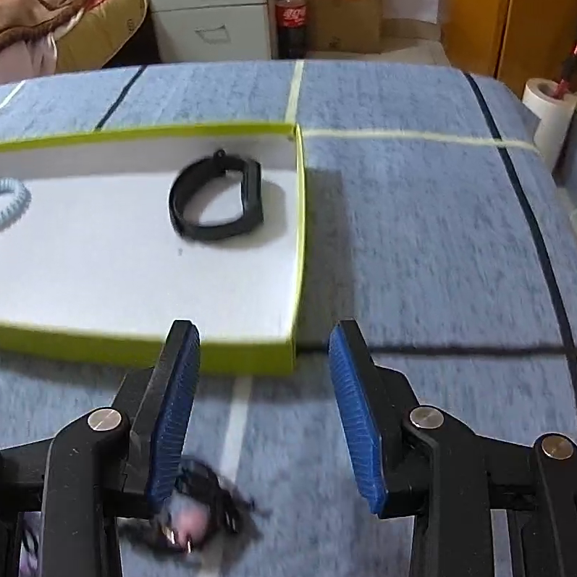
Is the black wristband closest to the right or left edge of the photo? Left.
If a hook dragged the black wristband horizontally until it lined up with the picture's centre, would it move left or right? Right.
